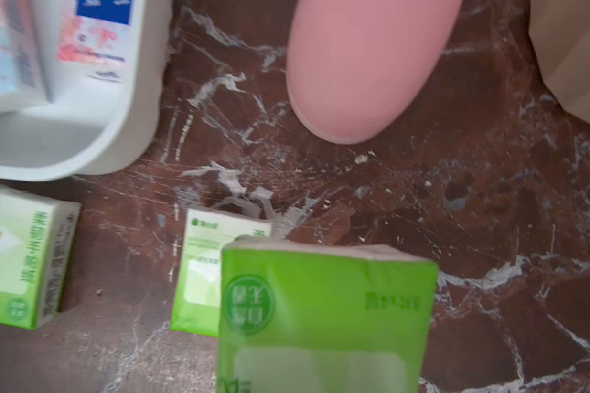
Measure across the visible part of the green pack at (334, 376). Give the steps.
Physical size ≈ 4.6 cm
Endpoints: (216, 371), (419, 380)
Apparent size = √((419 − 216)² + (380 − 371)²) = 203 px
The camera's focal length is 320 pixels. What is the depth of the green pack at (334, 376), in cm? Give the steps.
Distance from the camera = focal length × physical size ÷ apparent size = 320 × 4.6 ÷ 203 = 7.3 cm
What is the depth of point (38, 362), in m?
0.220
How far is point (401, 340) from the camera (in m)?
0.073
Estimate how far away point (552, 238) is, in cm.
24.5
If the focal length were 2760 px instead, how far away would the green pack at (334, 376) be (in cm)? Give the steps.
Distance from the camera = focal length × physical size ÷ apparent size = 2760 × 4.6 ÷ 203 = 62.5 cm
